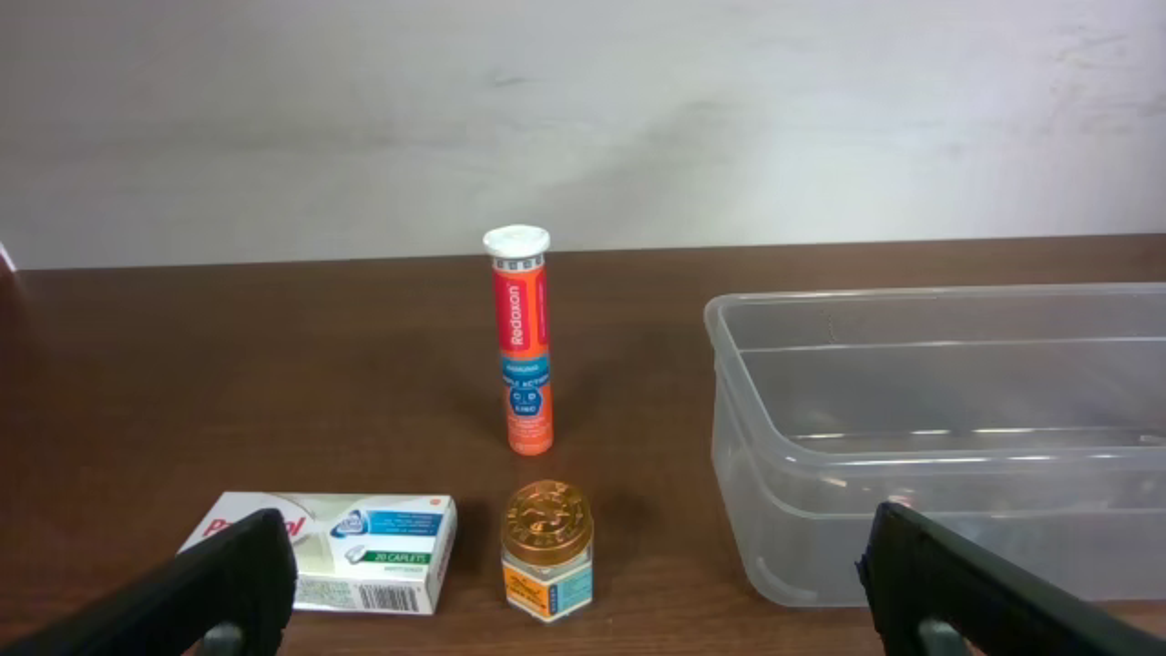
With the least rotation, the arm should get the white Panadol box at (x=370, y=540) off the edge of the image. Should the camera yaw left or right? right
Which side of the frame, left or right, is free of the white Panadol box at (x=370, y=540)? right
